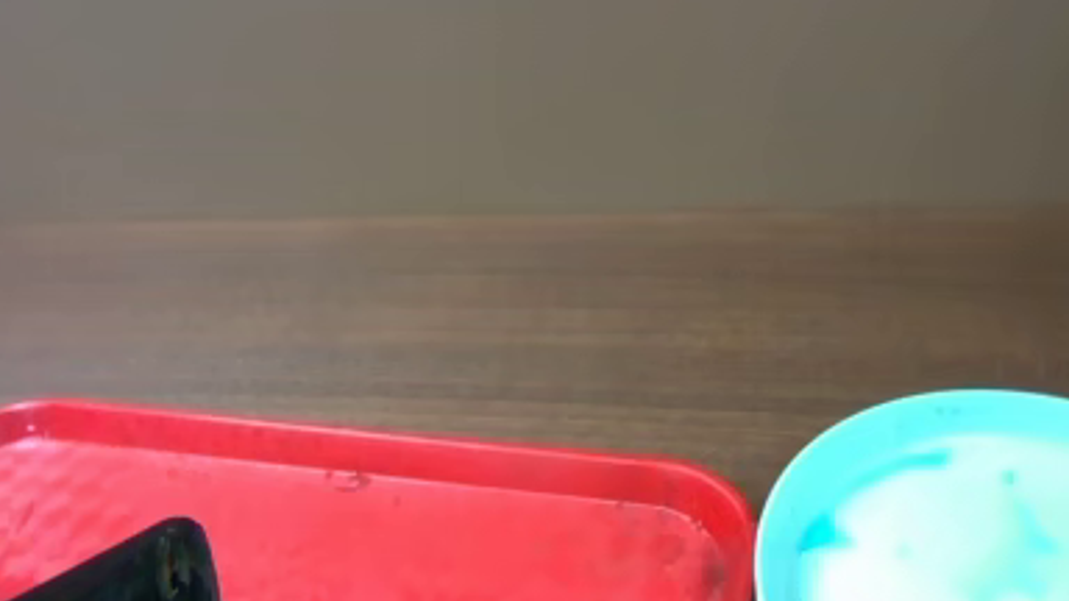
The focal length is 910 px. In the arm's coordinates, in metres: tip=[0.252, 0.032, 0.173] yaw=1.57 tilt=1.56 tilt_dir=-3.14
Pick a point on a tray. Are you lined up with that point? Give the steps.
Tray: pixel (480, 585)
Spot straight below the gripper: below the picture
Offset right in the picture ≈ -0.082 m
Offset up in the picture ≈ 0.179 m
Picture right, in the arm's axes = (cos(yaw), sin(yaw)) = (cos(1.57), sin(1.57)) = (0.001, 1.000)
Picture up, in the arm's axes = (-sin(yaw), cos(yaw)) = (-1.000, 0.001)
Move = offset right * picture right + offset up * picture up = -0.082 * (0.001, 1.000) + 0.179 * (-1.000, 0.001) = (-0.179, -0.082) m
Goal = tip + move = (0.252, 0.032) + (-0.179, -0.082) = (0.073, -0.050) m
Length of the move = sqrt((-0.179)^2 + (-0.082)^2) = 0.197 m
Lined up (within 0.02 m)? 0.197 >= 0.02, so no
